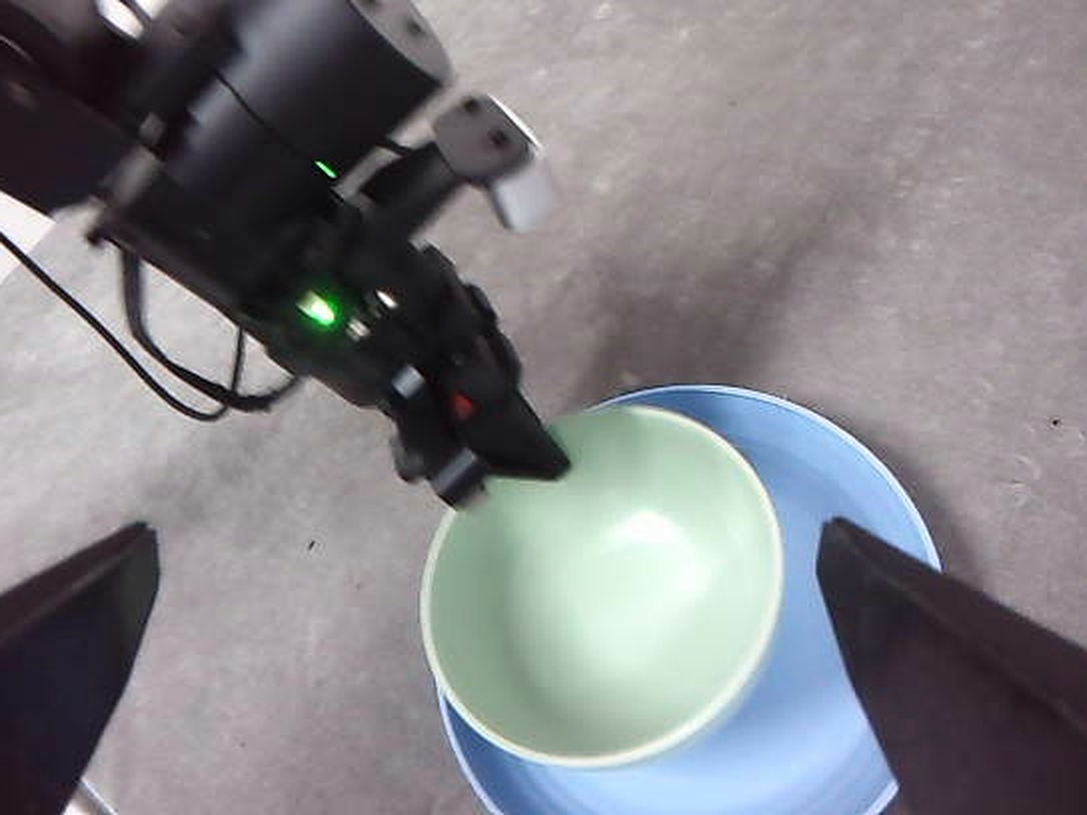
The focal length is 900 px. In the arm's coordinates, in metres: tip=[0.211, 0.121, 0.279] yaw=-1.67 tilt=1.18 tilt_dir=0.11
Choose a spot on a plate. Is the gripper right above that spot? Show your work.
Plate: at (790, 434)
Going straight down, the gripper lands: below the picture
Gap right in the picture ≈ 0.029 m
Gap up in the picture ≈ 0.168 m
Picture right, in the arm's axes = (cos(yaw), sin(yaw)) = (cos(-1.67), sin(-1.67)) = (-0.099, -0.995)
Picture up, in the arm's axes = (-sin(yaw), cos(yaw)) = (0.995, -0.099)
Move = gap right × picture right + gap up × picture up = 0.029 × (-0.099, -0.995) + 0.168 × (0.995, -0.099) = (0.164, -0.045) m
Goal = tip + move = (0.211, 0.121) + (0.164, -0.045) = (0.375, 0.076) m
Distance to move = √(0.164² + (-0.045)²) = 0.170 m
Lined up (within 0.02 m)? 0.170 ≥ 0.02, so no
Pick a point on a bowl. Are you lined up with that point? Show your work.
Bowl: at (604, 586)
Going straight down, the gripper lands: below the picture
Gap right in the picture ≈ -0.057 m
Gap up in the picture ≈ 0.115 m
Picture right, in the arm's axes = (cos(yaw), sin(yaw)) = (cos(-1.67), sin(-1.67)) = (-0.099, -0.995)
Picture up, in the arm's axes = (-sin(yaw), cos(yaw)) = (0.995, -0.099)
Move = gap right × picture right + gap up × picture up = -0.057 × (-0.099, -0.995) + 0.115 × (0.995, -0.099) = (0.120, 0.045) m
Goal = tip + move = (0.211, 0.121) + (0.120, 0.045) = (0.331, 0.166) m
Distance to move = √(0.120² + 0.045²) = 0.128 m
Lined up (within 0.02 m)? 0.128 ≥ 0.02, so no
